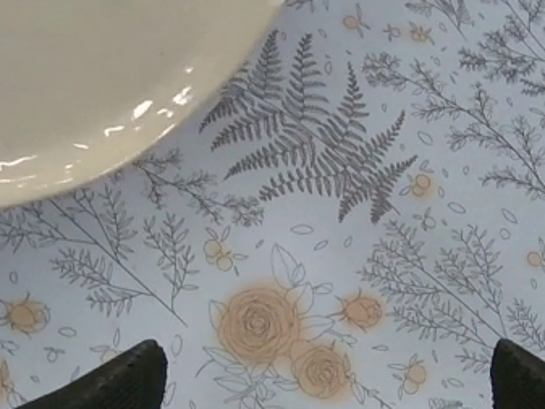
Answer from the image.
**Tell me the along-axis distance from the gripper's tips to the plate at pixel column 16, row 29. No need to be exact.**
about 4 inches

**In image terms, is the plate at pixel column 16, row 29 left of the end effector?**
yes

